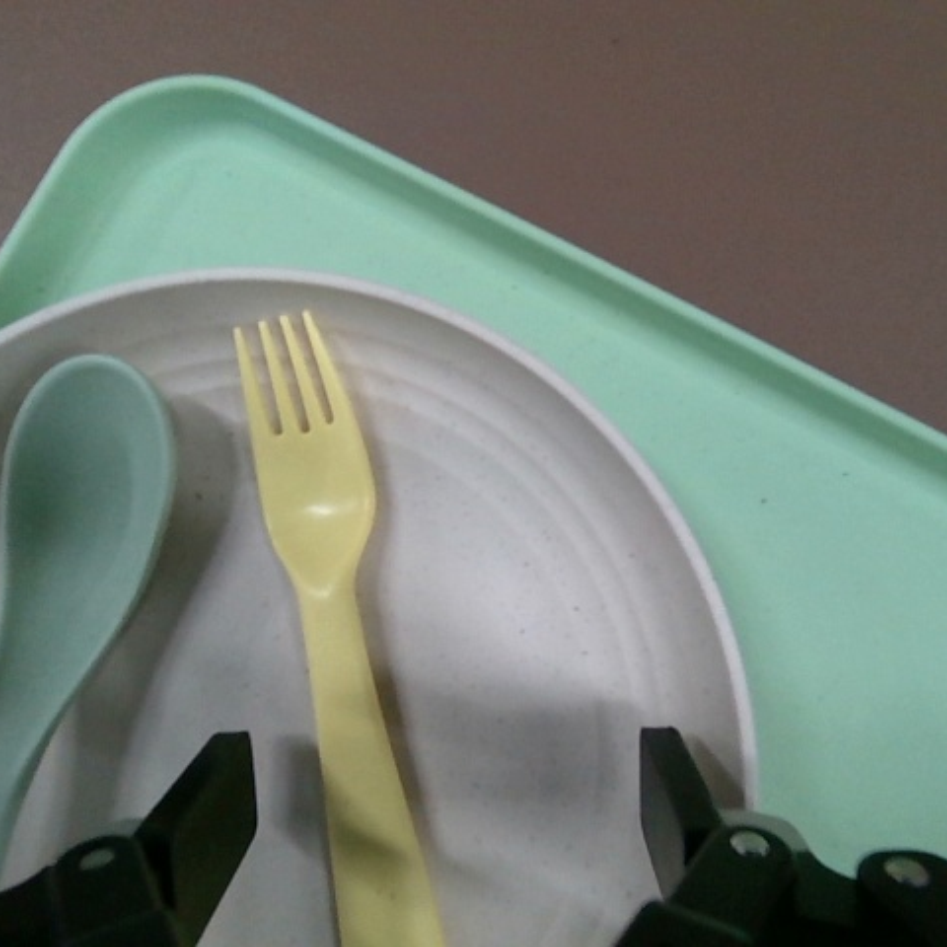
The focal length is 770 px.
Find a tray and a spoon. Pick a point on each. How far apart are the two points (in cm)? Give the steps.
Tray: at (924, 600), depth ≈ 17.3 cm
Spoon: at (87, 468), depth ≈ 15.1 cm
Offset across the image ≈ 18.2 cm
Depth offset = 17.3 − 15.1 = 2.2 cm
Straight-line distance = √(offset across the image² + depth offset²) = √(18.2² + 2.2²) = 18.3 cm
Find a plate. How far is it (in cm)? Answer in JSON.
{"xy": [543, 606], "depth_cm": 16.3}
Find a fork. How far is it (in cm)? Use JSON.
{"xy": [316, 482], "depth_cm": 15.9}
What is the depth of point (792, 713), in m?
0.17
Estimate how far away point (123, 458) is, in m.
0.15
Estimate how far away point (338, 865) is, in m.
0.15
